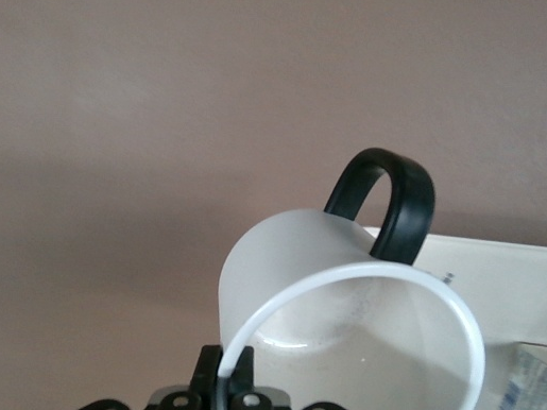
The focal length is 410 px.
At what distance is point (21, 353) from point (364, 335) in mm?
414

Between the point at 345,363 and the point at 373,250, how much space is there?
86 millimetres

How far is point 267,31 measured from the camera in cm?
38.0

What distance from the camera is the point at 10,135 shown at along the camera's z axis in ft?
1.340

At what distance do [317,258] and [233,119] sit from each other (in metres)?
0.279

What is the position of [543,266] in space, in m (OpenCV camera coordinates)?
(0.245, 0.056, 0.381)

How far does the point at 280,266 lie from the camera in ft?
0.460

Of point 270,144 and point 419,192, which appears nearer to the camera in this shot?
point 419,192

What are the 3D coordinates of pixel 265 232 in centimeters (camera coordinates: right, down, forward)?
(-0.4, 1.2, 17.9)

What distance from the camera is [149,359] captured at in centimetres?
42.4

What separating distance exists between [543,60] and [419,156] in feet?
0.414

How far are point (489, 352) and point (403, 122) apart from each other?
233 millimetres

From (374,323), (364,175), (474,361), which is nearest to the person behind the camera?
(474,361)

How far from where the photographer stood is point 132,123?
0.398 meters

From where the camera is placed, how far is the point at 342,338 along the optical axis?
208 mm

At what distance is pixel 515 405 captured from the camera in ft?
1.180

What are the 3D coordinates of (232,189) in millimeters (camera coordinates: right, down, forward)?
(-40, -14, 398)

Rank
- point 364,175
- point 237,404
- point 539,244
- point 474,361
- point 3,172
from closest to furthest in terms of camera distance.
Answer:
point 237,404, point 474,361, point 364,175, point 539,244, point 3,172

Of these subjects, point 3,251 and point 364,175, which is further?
point 3,251

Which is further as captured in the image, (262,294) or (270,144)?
(270,144)

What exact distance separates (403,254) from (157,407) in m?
0.088

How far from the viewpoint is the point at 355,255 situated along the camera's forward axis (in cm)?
13.6

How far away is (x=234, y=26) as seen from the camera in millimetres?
382
